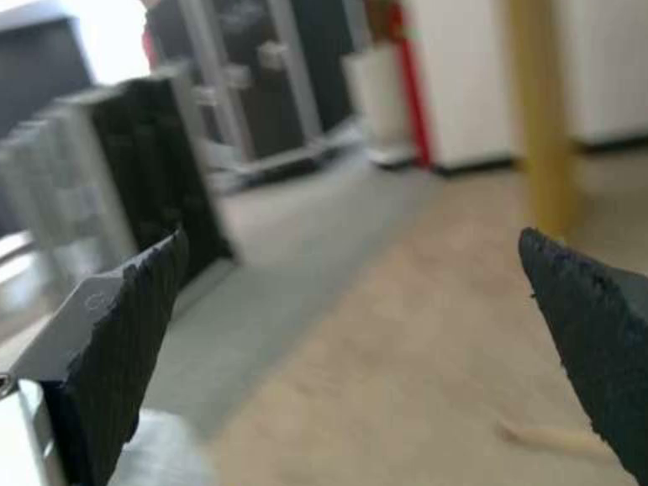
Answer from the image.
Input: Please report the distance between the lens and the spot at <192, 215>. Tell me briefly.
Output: Somewhere near 6.2ft.
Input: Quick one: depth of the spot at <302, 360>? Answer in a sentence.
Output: I'd estimate 3.2ft.
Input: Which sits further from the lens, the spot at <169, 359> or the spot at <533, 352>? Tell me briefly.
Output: The spot at <169, 359>, by depth.
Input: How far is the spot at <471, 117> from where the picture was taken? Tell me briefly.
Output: About 5.0ft.
